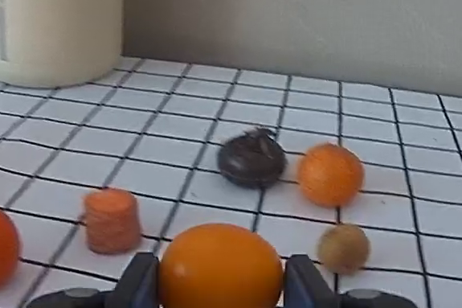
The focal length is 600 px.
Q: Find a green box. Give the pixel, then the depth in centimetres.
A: I'd need a view that shows the green box, and this one doesn't.
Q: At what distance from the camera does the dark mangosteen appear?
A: Around 37 centimeters
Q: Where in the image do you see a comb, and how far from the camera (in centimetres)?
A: The camera can't see the comb from here.
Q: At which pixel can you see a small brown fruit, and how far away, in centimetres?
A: (344, 246), 29 centimeters
